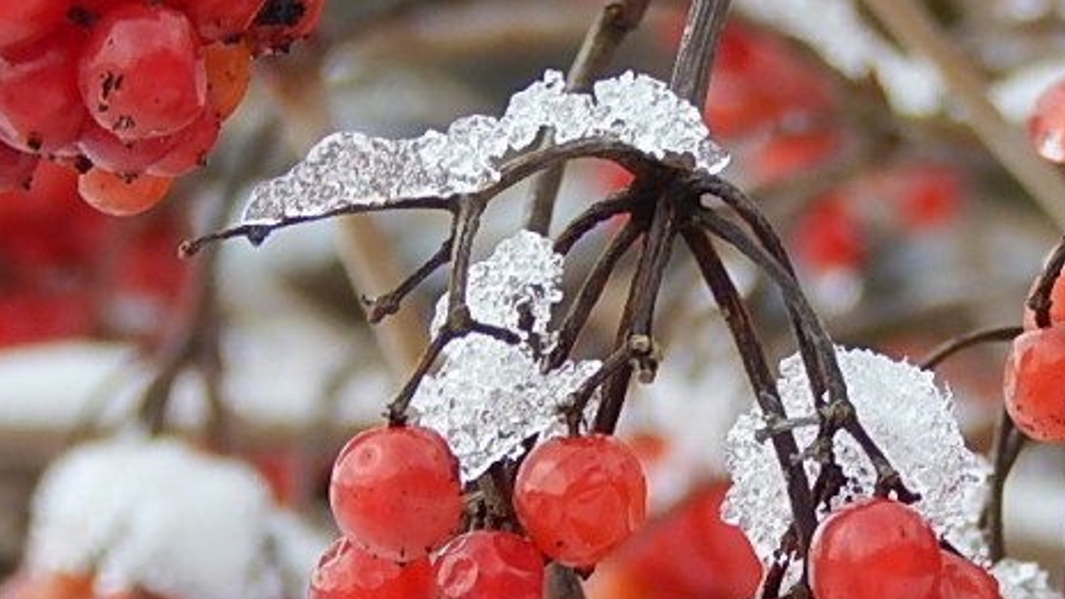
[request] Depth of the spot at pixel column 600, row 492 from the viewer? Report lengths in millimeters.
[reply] 251 millimeters
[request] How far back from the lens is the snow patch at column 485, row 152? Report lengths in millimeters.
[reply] 268 millimeters
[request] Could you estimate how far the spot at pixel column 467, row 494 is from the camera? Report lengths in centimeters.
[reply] 25.7 centimeters
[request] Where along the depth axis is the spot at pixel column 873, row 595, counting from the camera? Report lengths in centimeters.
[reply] 25.0 centimeters
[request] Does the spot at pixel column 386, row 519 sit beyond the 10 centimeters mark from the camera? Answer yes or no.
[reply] Yes
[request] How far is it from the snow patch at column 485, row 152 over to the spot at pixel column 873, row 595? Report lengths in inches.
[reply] 1.7 inches
